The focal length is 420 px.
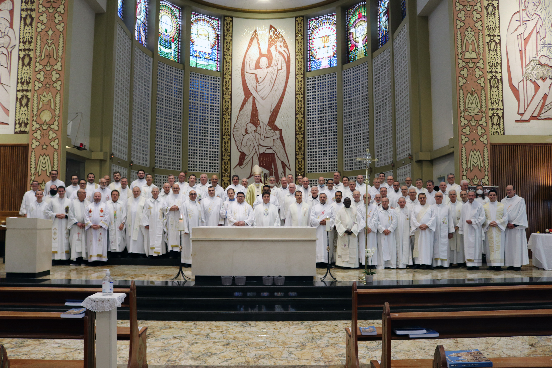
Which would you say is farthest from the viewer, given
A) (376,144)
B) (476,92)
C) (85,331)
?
(376,144)

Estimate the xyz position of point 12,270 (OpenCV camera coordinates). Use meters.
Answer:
(-4.07, 1.34, 6.50)

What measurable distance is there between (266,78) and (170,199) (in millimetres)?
7816

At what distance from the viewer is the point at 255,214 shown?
880 centimetres

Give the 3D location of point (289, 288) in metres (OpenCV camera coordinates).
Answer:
(0.19, 1.53, 6.17)

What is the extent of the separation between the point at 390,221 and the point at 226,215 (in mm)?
3457

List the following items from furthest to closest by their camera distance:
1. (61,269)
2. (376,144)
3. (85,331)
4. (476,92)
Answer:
(376,144) → (476,92) → (61,269) → (85,331)

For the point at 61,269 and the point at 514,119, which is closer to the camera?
the point at 61,269

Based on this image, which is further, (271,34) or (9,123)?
(271,34)

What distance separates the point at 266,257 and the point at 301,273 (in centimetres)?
60

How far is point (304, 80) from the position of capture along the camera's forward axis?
1580 centimetres

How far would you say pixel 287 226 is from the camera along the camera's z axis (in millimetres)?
8109

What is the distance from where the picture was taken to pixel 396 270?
834 centimetres

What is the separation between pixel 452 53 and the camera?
10.2 meters

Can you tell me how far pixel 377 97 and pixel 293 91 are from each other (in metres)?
3.23

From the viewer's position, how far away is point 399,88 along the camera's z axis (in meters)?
12.8

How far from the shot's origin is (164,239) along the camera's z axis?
30.8 ft

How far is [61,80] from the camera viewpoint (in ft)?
33.9

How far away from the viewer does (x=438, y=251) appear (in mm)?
8781

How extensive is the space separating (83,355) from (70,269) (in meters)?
4.42

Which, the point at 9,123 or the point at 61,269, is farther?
the point at 9,123

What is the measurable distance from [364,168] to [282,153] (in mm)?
3032

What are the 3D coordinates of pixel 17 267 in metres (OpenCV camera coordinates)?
(-4.00, 1.29, 6.51)
